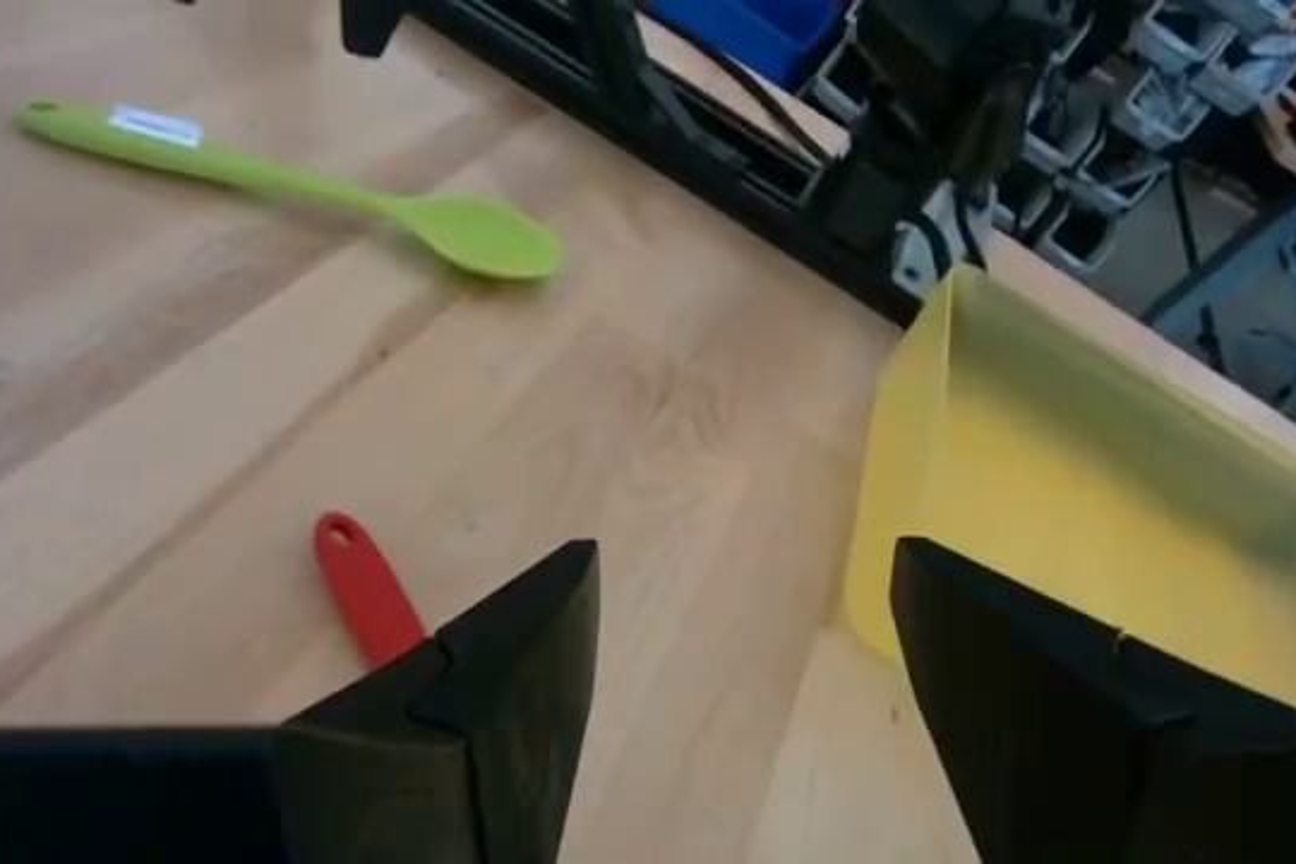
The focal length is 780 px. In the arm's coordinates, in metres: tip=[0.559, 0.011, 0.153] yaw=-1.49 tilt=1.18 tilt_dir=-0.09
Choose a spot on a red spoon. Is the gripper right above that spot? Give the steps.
Red spoon: at (373, 603)
Where the gripper would land: (497, 858)
Gap right in the image ~ -0.049 m
Gap up in the image ~ 0.058 m
Image right, in the arm's axes = (cos(yaw), sin(yaw)) = (cos(-1.49), sin(-1.49)) = (0.081, -0.997)
Image up, in the arm's axes = (-sin(yaw), cos(yaw)) = (0.997, 0.081)
Move = gap right * image right + gap up * image up = -0.049 * (0.081, -0.997) + 0.058 * (0.997, 0.081) = (0.054, 0.054) m
New position = tip + move = (0.559, 0.011) + (0.054, 0.054) = (0.613, 0.065) m
Distance to move = sqrt(0.054**2 + 0.054**2) = 0.076 m
Lined up (within 0.02 m)? 0.076 >= 0.02, so no
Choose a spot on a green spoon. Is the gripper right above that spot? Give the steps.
Green spoon: at (481, 231)
Where the gripper would land: (497, 858)
Gap right in the image ~ -0.053 m
Gap up in the image ~ 0.228 m
Image right, in the arm's axes = (cos(yaw), sin(yaw)) = (cos(-1.49), sin(-1.49)) = (0.081, -0.997)
Image up, in the arm's axes = (-sin(yaw), cos(yaw)) = (0.997, 0.081)
Move = gap right * image right + gap up * image up = -0.053 * (0.081, -0.997) + 0.228 * (0.997, 0.081) = (0.223, 0.071) m
New position = tip + move = (0.559, 0.011) + (0.223, 0.071) = (0.782, 0.082) m
Distance to move = sqrt(0.223**2 + 0.071**2) = 0.234 m
Lined up (within 0.02 m)? 0.234 >= 0.02, so no
